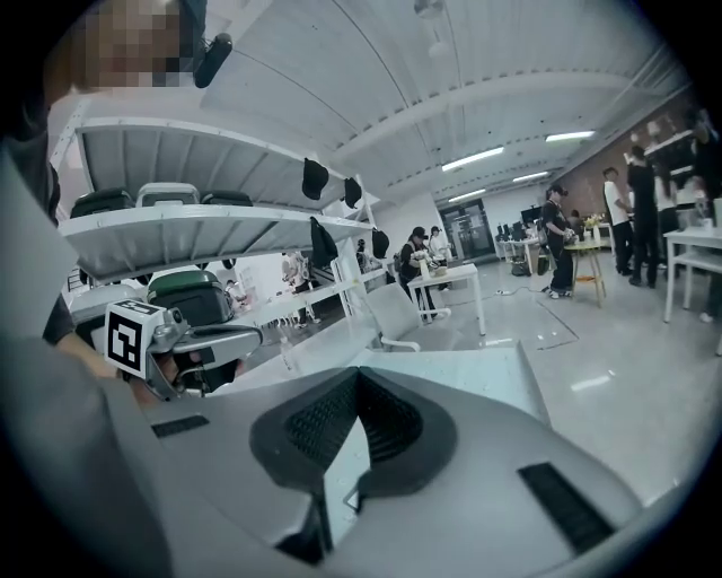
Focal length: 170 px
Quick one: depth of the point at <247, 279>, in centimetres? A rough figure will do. About 429 cm.
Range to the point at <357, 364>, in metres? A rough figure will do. 0.73 m, roughly.
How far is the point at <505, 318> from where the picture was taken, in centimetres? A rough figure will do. 178 cm, roughly.
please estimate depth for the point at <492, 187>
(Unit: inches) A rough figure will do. I'd say 155 in.
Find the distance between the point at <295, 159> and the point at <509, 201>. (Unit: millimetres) Close to 5888 mm.
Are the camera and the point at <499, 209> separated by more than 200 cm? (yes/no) yes
